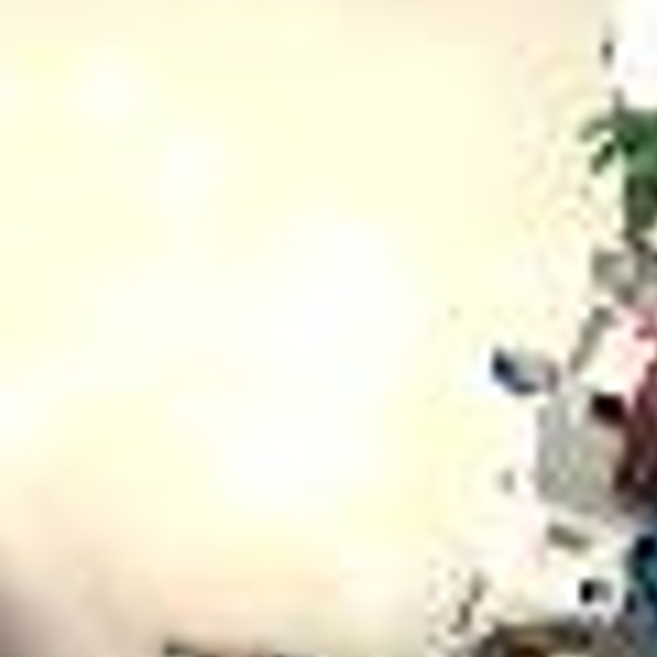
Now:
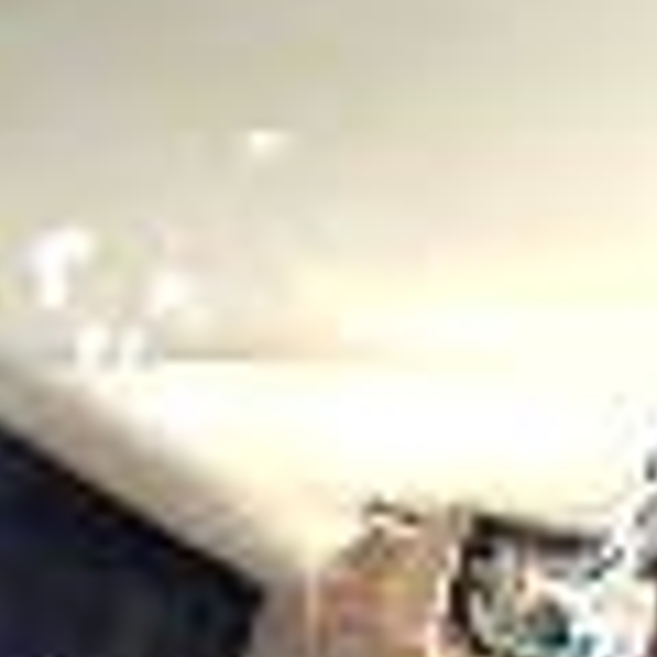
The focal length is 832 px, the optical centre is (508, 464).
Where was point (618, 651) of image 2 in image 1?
out of view
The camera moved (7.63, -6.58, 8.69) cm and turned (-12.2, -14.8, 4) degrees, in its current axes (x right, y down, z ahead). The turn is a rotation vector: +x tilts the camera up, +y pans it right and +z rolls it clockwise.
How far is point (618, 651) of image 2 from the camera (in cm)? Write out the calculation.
Same point in image 1: out of view, so can't triangulate
Depth ~ 168.9 cm
